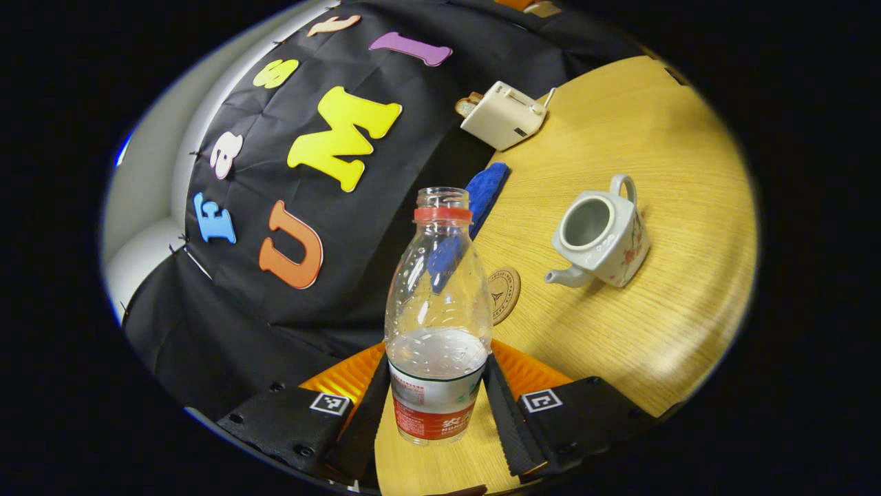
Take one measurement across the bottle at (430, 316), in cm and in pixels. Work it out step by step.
Real span ≈ 5.2 cm
Opposite edges: (385, 315), (491, 318)
Span in pixels = √((491 − 385)² + (318 − 315)²) = 106 px
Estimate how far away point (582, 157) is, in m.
0.251
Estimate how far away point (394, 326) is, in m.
0.099
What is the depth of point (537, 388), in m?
0.074
